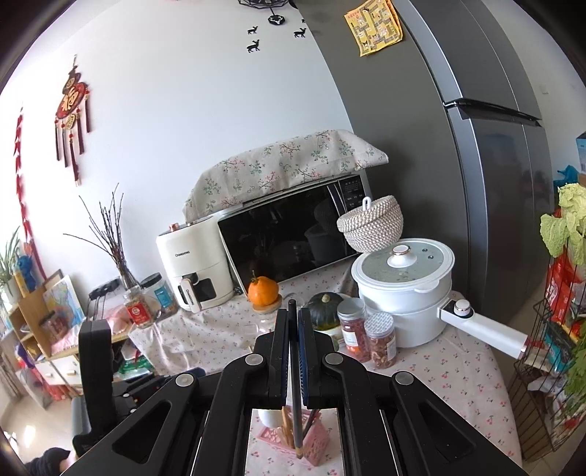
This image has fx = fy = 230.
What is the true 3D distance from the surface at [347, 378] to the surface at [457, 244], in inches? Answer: It's about 26.1 inches.
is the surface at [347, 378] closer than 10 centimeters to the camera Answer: Yep
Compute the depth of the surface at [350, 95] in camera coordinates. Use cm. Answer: I'd estimate 73.9 centimeters.
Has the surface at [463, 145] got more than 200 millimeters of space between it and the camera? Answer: Yep
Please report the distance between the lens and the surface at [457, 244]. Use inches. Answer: Roughly 21.1 inches.
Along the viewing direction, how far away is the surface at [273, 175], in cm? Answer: Depth: 57.2 centimeters.
